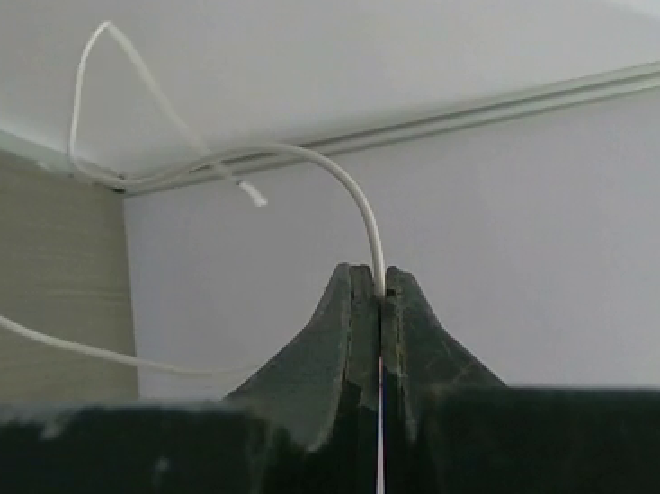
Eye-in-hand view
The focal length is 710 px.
Let me know the depth of the spot at [87, 345]. Answer: 90.5 centimeters
Let me know the depth of the spot at [346, 383]. Answer: 8.3 centimeters
Let me know the depth of the spot at [196, 329]. Answer: 104.9 centimeters
Let me know the depth of the spot at [177, 63]. Answer: 71.9 centimeters
Let me know the depth of the spot at [168, 202]. Answer: 108.3 centimeters
